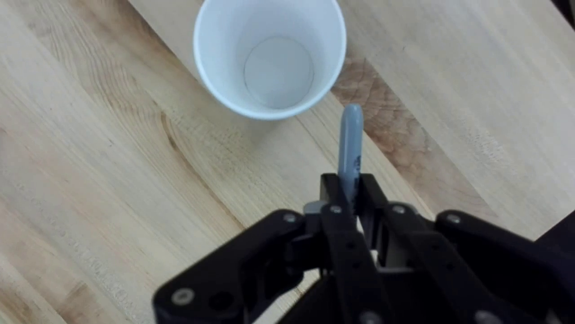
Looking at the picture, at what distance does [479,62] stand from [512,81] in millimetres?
34

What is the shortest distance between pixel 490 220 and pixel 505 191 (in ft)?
0.097

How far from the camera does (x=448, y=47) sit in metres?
0.293

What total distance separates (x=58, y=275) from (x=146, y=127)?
6.70 inches

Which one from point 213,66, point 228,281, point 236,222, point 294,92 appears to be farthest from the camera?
point 236,222

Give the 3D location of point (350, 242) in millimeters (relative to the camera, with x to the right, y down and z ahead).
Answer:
(18, 24, 99)

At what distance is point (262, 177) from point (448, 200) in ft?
0.566

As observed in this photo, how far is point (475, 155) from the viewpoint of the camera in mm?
300

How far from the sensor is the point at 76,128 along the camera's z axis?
1.009 ft

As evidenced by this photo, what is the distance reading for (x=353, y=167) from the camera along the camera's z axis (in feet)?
0.533

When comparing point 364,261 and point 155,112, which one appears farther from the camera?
point 155,112

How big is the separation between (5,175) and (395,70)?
378 millimetres

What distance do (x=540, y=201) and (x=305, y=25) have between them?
10.37 inches

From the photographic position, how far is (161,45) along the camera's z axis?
299mm

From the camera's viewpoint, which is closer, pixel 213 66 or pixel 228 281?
pixel 228 281

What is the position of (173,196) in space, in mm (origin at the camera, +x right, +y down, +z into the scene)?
(-110, 32, 311)

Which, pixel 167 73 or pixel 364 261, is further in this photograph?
pixel 167 73

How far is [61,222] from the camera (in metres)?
0.316

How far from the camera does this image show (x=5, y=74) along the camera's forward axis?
30.5 centimetres

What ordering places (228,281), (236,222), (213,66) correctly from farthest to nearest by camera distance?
(236,222), (213,66), (228,281)

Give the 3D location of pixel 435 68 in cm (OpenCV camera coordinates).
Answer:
(13.0, -8.5, 29.4)

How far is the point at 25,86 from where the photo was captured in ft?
1.002

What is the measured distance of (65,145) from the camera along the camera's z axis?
1.015 feet
